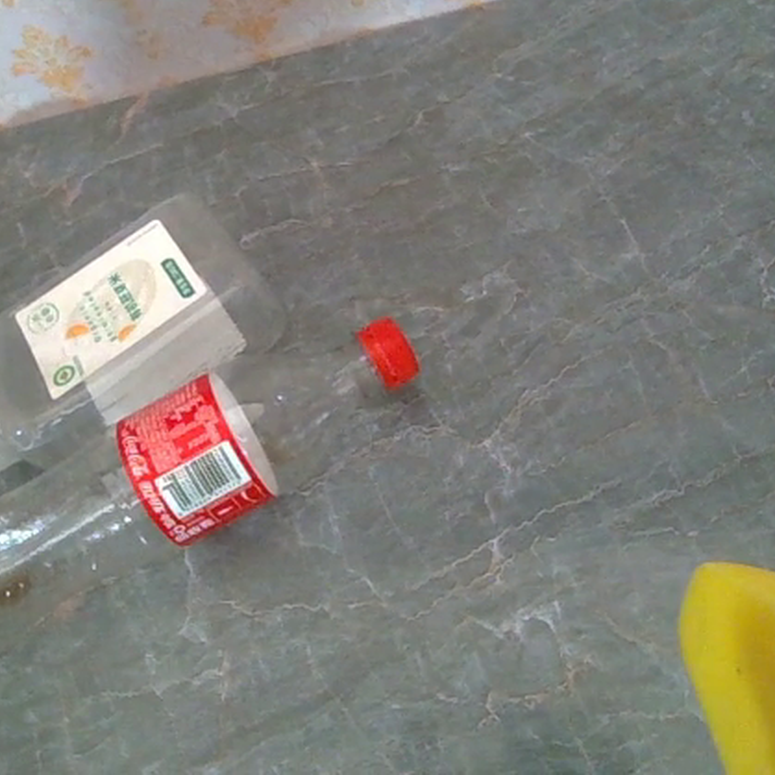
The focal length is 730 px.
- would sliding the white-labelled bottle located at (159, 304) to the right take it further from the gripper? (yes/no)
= No
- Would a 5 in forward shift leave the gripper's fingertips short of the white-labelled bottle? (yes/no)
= Yes
